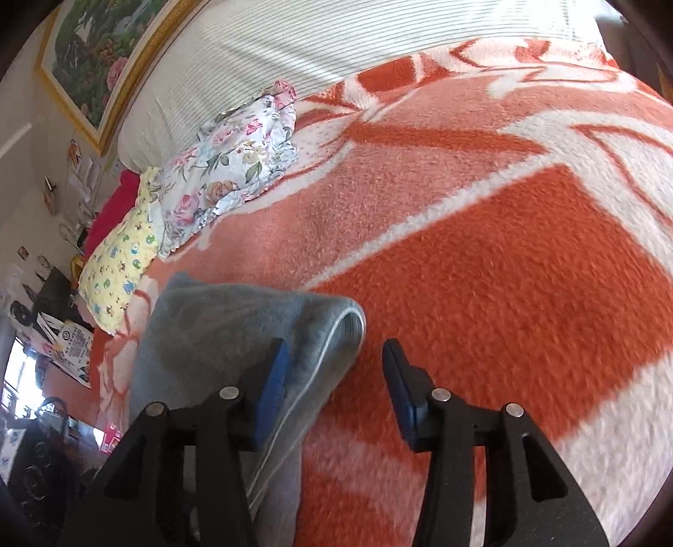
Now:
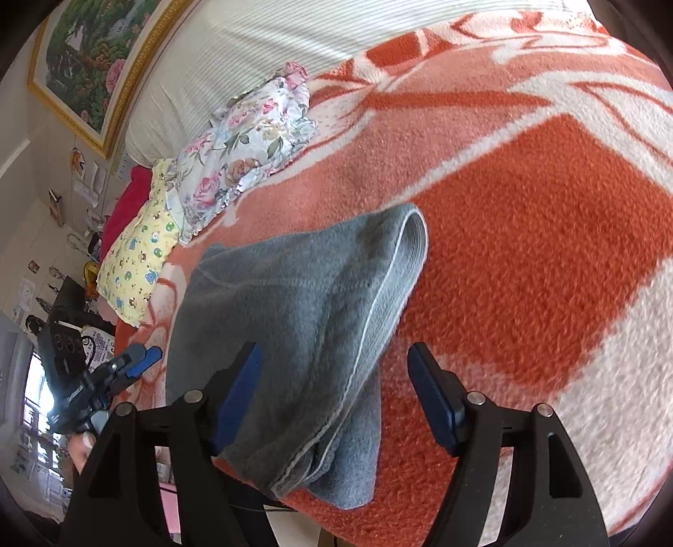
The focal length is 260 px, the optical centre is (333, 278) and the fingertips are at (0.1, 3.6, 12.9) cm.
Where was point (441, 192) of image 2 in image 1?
[398, 257]
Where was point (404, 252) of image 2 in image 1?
[336, 344]
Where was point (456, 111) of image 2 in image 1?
[436, 154]
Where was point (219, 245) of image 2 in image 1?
[185, 275]
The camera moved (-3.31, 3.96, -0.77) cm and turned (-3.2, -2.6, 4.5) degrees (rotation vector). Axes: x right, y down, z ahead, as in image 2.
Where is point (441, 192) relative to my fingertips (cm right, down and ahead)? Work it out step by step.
In image 1: (398, 257)
Lens distortion: too large to triangulate
Depth ≈ 18.7 cm
Right of the camera ≈ 8.6 cm
Down from the camera ≈ -6.8 cm
From the fingertips = (right, down, depth) − fingertips = (8.6, -6.8, 18.7) − (0.1, 3.6, 12.9) = (8.5, -10.4, 5.8) cm
Between the fingers? no
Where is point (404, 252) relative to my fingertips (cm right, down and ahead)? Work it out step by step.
In image 1: (336, 344)
Lens distortion: small
Corrected for the turn = (336, 344) rotated by (3.2, 2.6, -4.5) degrees = (352, 328)
Disparity in y = 328 − 252 = 76 px
Pixels from centre = 328 − 278 = 50 px
Depth = (focal length × move down − pixels from centre × move ahead) ÷ disparity = (260 × 3.96 − 50 × (-0.77)) ÷ 76 = (1029.6 − (-38.5)) ÷ 76 = 1068.1 ÷ 76 = 14.1 cm
Right of the camera ≈ 4.0 cm
Down from the camera ≈ -1.5 cm
From the fingertips = (right, down, depth) − fingertips = (4.0, -1.5, 14.1) − (0.1, 3.6, 12.9) = (3.9, -5.1, 1.2) cm
Between the fingers? no
